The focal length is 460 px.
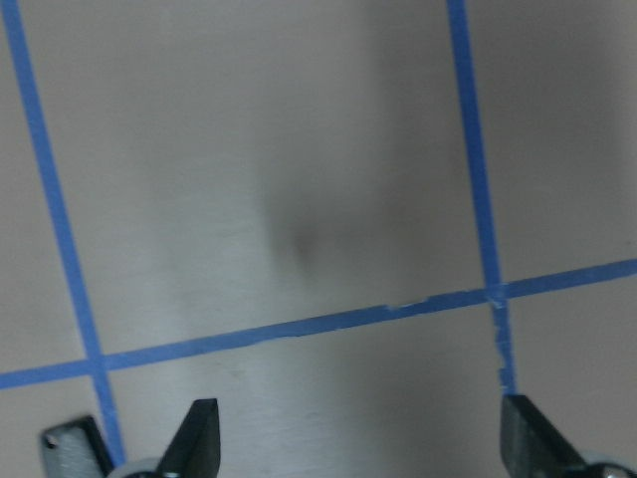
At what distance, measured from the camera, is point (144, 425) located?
0.926ft

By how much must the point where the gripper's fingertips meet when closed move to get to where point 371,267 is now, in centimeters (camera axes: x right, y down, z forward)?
(1.7, -4.2, 11.1)

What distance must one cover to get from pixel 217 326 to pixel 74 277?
0.089 metres

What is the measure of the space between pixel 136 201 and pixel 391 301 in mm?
159

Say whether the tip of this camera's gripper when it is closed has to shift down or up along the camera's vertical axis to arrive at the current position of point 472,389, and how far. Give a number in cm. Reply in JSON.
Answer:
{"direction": "down", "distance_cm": 3.3}

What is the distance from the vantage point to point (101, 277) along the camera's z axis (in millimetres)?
271

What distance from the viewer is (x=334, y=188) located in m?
0.266

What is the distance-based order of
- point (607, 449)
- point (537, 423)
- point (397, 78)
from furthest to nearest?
point (607, 449) → point (397, 78) → point (537, 423)

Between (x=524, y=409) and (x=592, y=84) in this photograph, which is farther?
(x=592, y=84)

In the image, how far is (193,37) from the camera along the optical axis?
0.837ft

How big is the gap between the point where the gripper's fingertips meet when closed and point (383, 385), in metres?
0.126

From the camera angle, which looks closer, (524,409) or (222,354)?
(524,409)

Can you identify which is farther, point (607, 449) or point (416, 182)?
point (607, 449)

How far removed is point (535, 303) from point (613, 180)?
83 millimetres

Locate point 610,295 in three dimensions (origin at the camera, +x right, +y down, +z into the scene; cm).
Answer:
(17.2, 3.2, 27.4)

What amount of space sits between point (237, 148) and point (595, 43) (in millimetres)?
209

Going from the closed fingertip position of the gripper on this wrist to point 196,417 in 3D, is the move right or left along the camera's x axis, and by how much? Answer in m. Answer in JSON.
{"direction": "left", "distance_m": 0.048}

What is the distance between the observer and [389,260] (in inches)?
10.66

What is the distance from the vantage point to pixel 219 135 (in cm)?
26.2

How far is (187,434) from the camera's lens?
0.122m

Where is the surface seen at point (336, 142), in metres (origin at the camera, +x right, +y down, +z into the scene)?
(0.009, -0.056, 0.263)

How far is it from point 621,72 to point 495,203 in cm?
10.1

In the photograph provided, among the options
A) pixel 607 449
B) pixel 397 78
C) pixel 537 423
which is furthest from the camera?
pixel 607 449

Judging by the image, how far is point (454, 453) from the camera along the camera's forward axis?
0.286 metres

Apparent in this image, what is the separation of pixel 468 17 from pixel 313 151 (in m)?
0.113

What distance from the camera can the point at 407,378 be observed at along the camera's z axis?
28.0 cm

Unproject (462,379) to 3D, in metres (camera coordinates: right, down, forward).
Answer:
(0.086, 0.084, 0.280)
